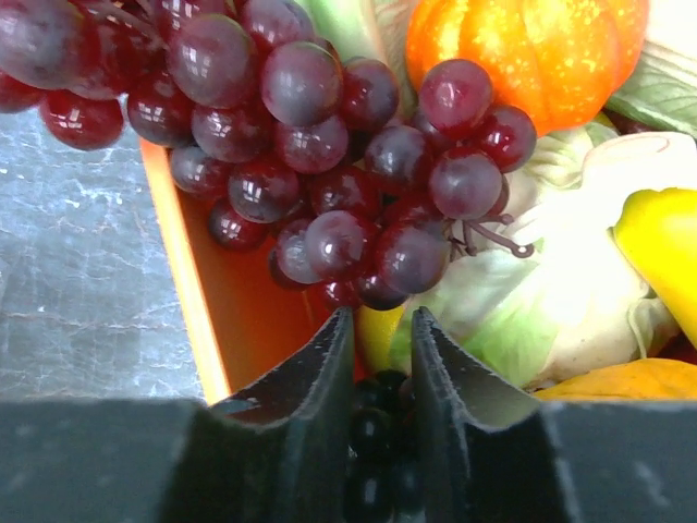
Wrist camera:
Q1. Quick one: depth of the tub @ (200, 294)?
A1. 14.5 centimetres.

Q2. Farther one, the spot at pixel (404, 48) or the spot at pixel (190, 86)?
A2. The spot at pixel (404, 48).

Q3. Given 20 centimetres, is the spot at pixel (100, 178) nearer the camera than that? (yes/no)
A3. No.

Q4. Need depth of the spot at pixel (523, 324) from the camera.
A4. 15.2 centimetres.

